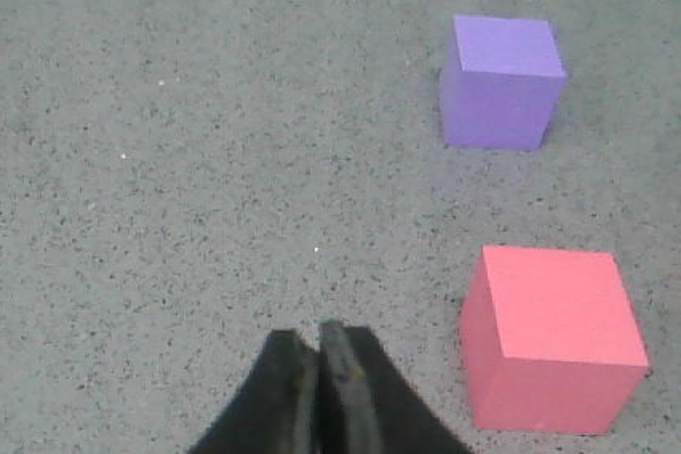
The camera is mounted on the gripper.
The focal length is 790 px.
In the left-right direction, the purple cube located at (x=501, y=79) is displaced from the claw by 11cm to the right.
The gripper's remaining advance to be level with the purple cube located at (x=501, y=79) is 35cm.
